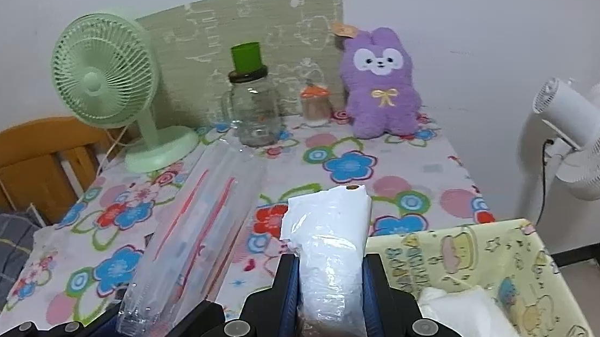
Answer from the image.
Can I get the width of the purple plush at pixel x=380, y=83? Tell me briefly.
Somewhere near 4.9 in.
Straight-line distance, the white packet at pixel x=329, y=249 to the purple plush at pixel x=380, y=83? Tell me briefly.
Estimated: 19.3 in.
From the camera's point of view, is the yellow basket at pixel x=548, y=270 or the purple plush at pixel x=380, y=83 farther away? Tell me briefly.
The purple plush is farther.
